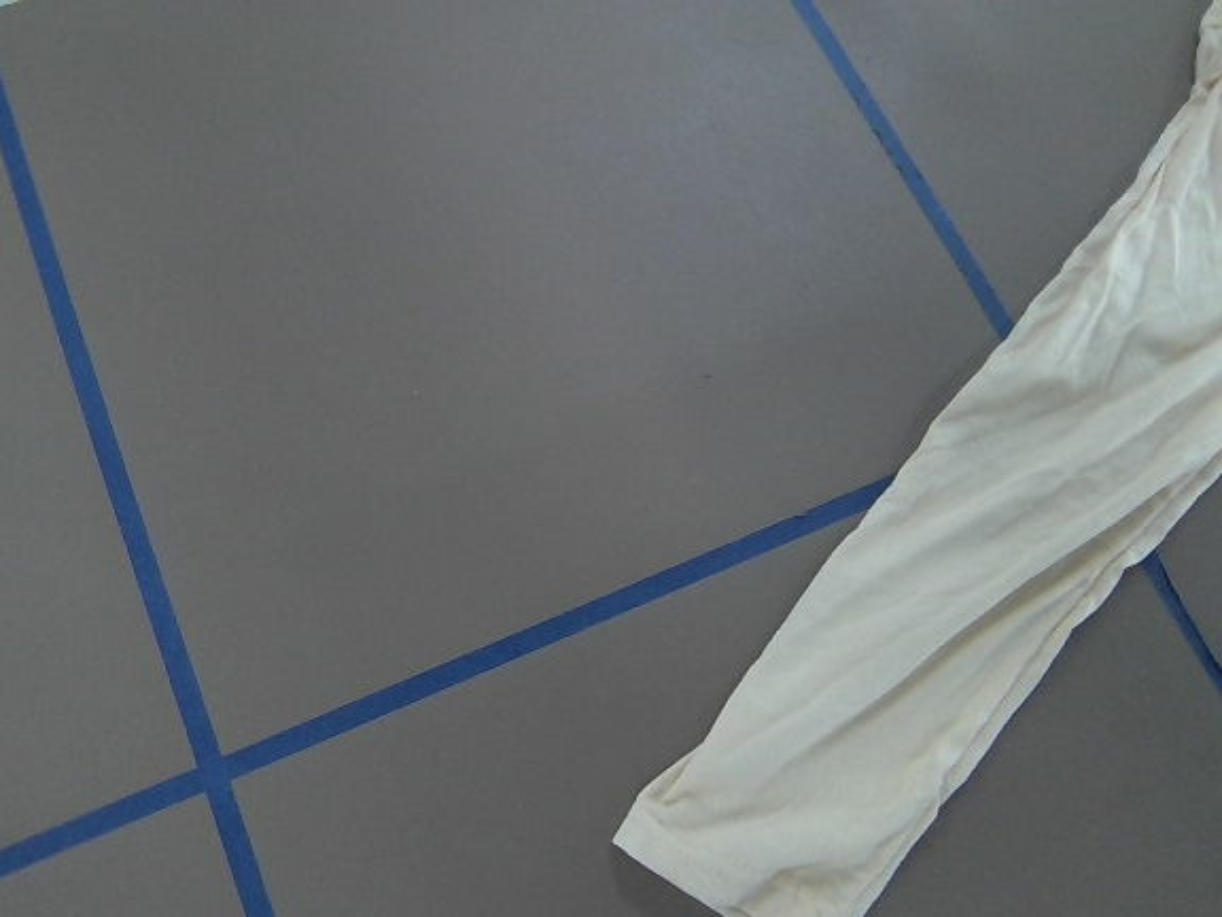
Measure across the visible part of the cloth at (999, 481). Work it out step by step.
Real size: about 10.0 cm
Edge pixels: (929, 430), (1121, 570)
Size in the image = sqrt((1121 - 929)^2 + (570 - 430)^2) = 238 px
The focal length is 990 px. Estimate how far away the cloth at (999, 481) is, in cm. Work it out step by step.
Distance = focal length * real size / size in the image = 990 * 10.0 / 238 = 41.6 cm
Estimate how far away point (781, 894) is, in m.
0.383
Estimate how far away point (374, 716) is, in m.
0.400
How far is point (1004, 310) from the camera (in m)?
0.468
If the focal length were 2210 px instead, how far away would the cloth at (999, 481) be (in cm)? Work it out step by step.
Distance = focal length * real size / size in the image = 2210 * 10.0 / 238 = 92.9 cm
